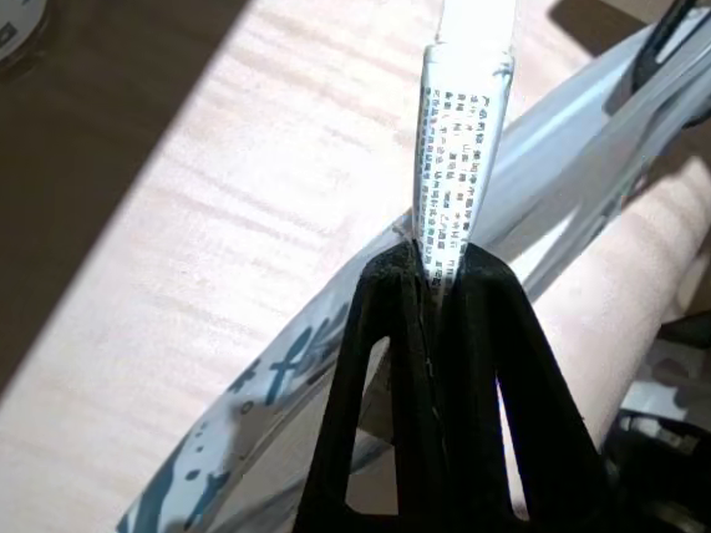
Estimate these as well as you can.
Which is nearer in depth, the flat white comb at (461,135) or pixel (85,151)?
The nearer one is the flat white comb at (461,135).

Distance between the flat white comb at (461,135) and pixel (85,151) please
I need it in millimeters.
I'd say 243 mm.

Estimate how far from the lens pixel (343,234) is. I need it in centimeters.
Its depth is about 31.4 cm.

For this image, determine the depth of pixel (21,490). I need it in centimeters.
About 29.5 cm.

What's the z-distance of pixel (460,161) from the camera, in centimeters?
11.4 cm, roughly.

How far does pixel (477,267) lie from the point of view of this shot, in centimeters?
It's 12.1 cm away.

